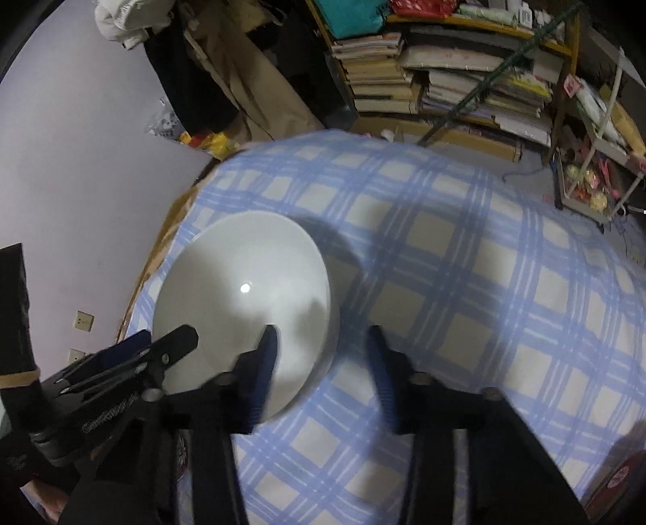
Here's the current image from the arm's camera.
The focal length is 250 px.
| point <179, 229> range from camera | 29.1 centimeters |
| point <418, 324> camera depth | 14.3 centimeters |
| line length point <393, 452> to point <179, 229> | 33.4 centimeters |
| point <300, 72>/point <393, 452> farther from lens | point <300, 72> |
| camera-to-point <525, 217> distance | 14.2 centimeters |
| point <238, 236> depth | 16.3 centimeters |
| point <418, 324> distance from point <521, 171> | 74.3 centimeters |
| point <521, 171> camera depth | 53.2 centimeters |
